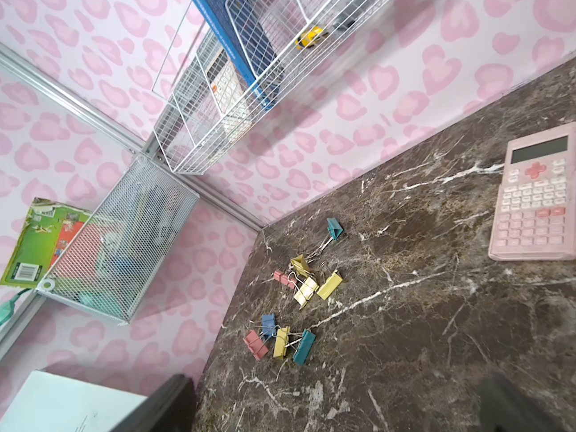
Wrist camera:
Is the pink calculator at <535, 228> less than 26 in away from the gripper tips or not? Yes.
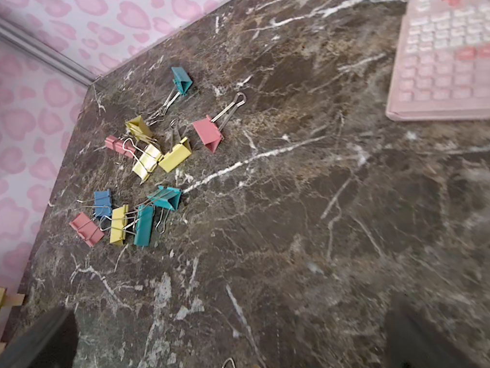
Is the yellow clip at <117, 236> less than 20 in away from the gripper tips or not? Yes.
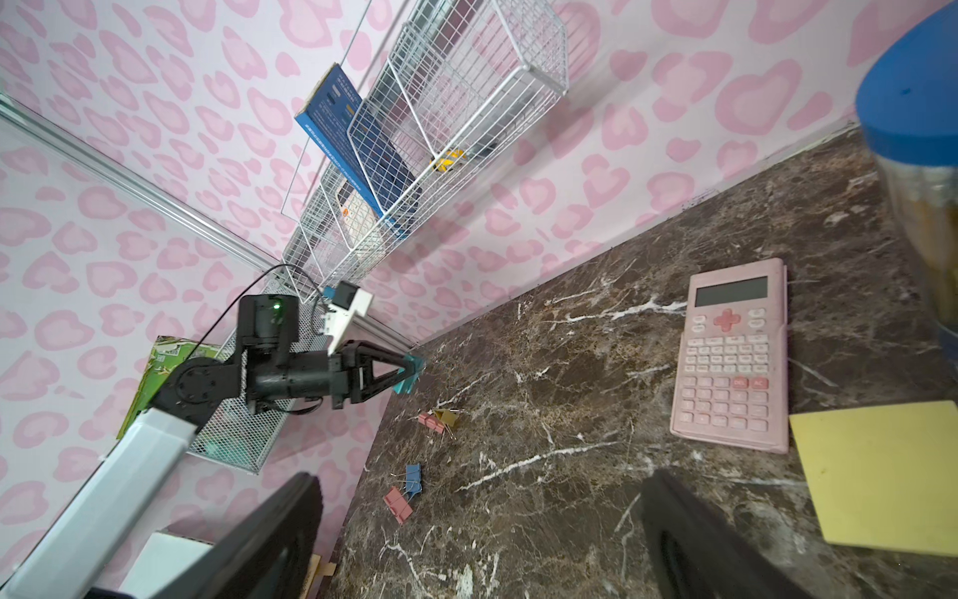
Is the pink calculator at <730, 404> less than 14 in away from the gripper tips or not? Yes.
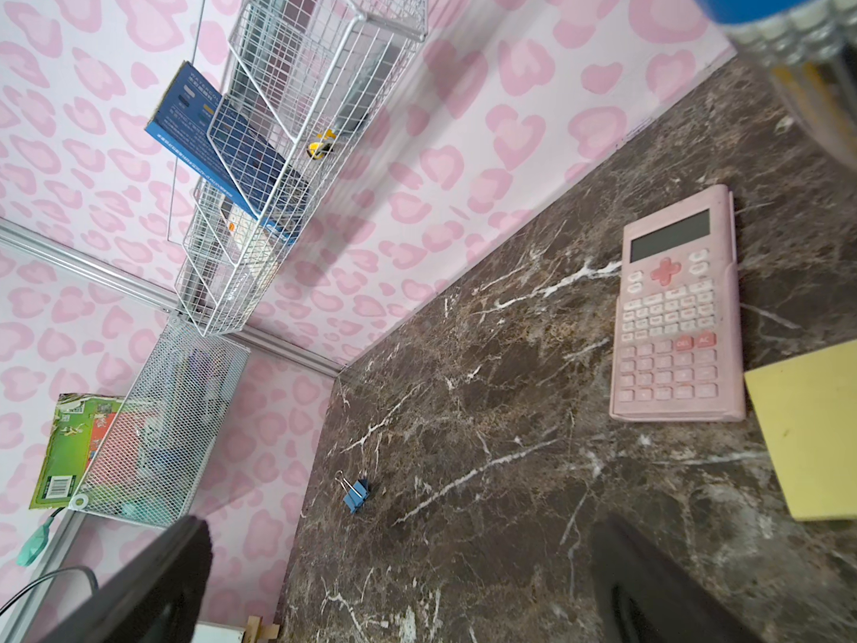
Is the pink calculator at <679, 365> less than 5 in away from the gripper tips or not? No.
